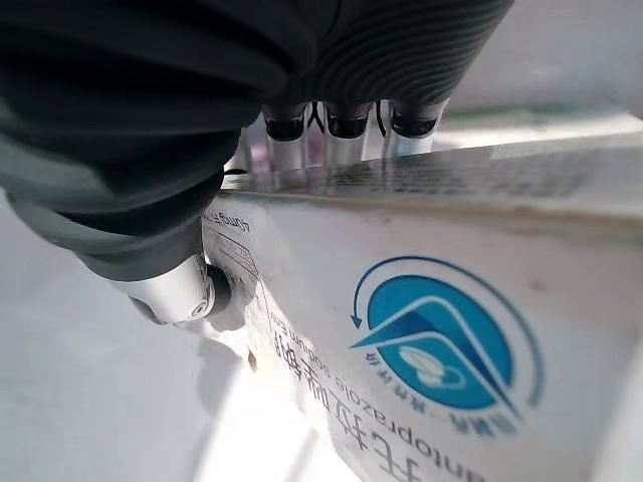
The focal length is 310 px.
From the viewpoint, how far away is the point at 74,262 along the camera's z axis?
0.242 metres

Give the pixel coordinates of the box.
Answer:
[432, 331]
